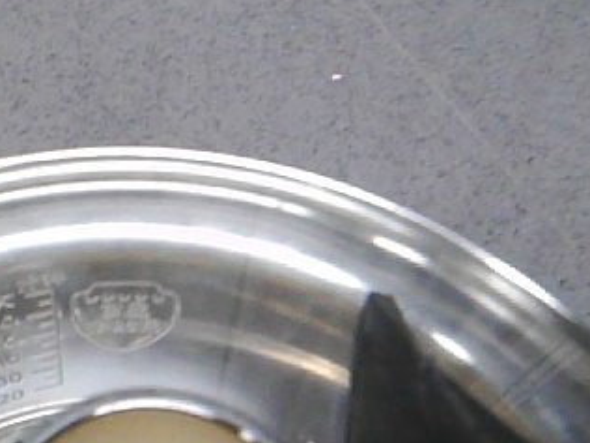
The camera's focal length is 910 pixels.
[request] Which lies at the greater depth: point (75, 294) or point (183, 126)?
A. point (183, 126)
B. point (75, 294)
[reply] A.
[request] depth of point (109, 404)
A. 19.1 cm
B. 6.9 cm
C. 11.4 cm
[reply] C.
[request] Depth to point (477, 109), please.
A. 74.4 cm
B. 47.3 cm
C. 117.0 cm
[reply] B.
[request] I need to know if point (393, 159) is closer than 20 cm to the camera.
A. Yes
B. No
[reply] B.
